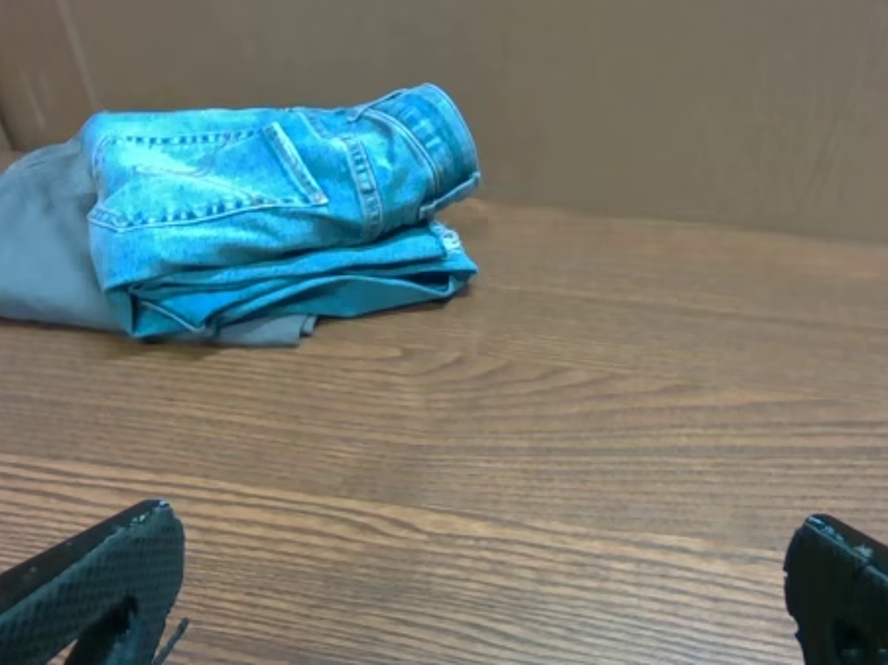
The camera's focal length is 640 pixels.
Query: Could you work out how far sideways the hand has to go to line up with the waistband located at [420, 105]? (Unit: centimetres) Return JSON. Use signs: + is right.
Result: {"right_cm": -4.8}
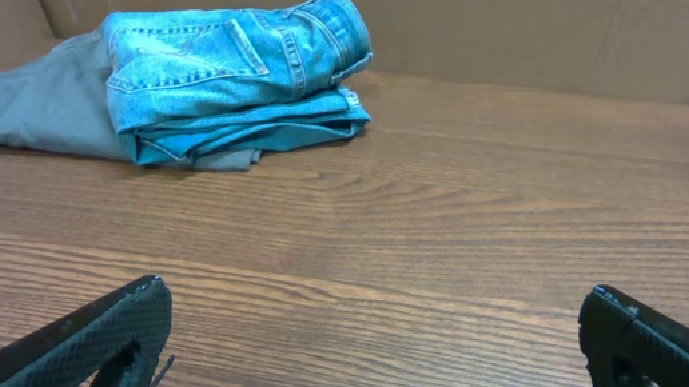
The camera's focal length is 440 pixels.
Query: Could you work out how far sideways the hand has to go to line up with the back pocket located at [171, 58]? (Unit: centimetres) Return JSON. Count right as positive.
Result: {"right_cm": -19.0}
